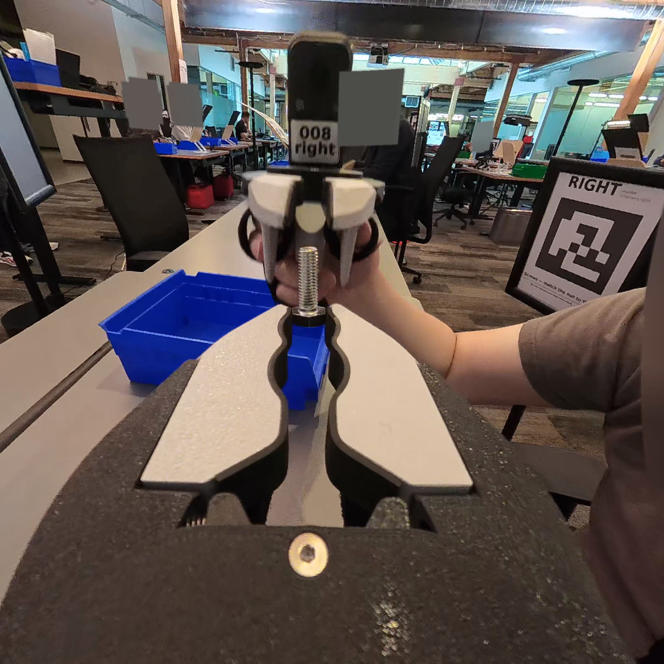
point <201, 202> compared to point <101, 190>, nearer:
point <101, 190>
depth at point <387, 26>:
480 cm
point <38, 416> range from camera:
39 cm
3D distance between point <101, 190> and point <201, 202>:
367 cm
